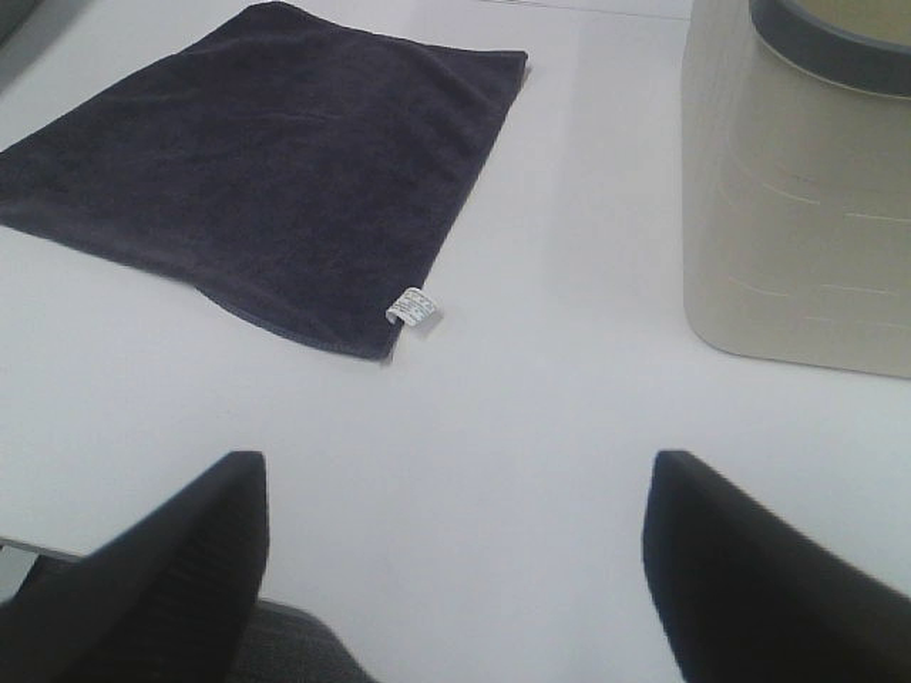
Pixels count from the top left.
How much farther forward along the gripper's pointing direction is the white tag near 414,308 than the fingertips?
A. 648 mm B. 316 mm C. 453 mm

B

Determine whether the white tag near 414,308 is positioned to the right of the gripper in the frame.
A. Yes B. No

B

